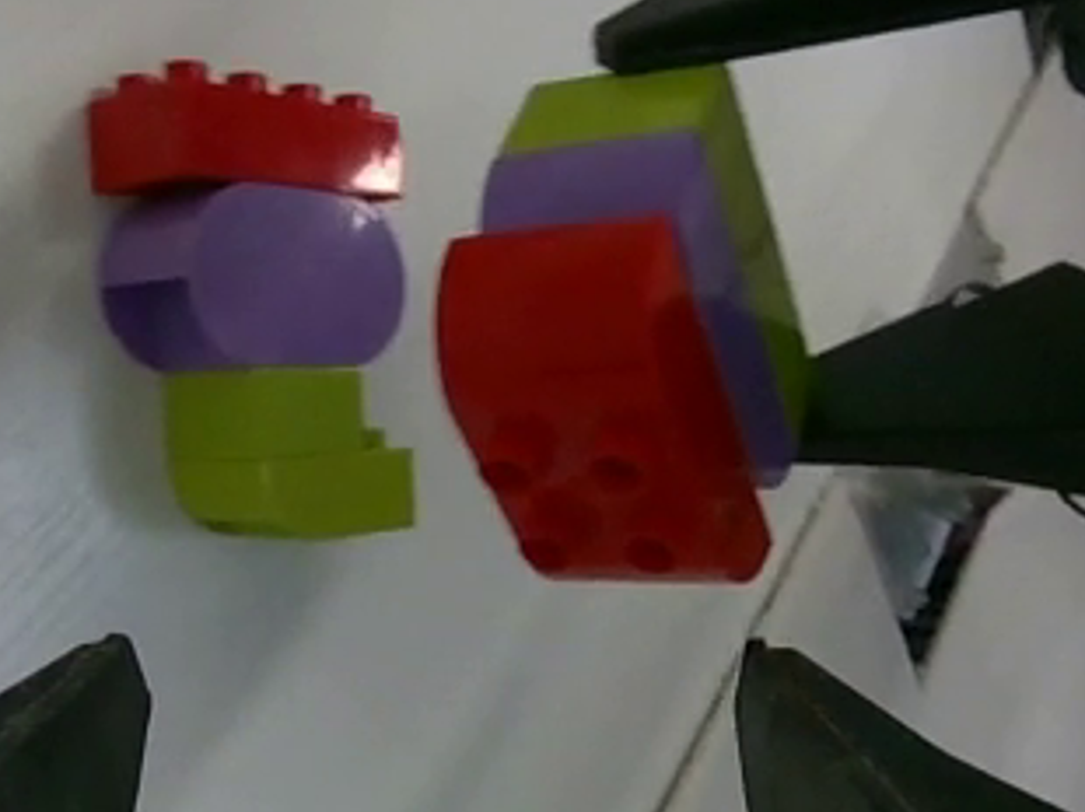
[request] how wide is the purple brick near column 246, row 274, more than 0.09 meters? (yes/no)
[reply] no
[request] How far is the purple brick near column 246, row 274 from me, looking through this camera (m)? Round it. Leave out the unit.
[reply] 0.28
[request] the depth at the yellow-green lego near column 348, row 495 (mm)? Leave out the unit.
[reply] 304
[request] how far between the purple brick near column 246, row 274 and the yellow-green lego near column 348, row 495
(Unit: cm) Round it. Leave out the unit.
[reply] 5
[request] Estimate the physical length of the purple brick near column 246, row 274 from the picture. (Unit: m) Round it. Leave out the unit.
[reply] 0.07
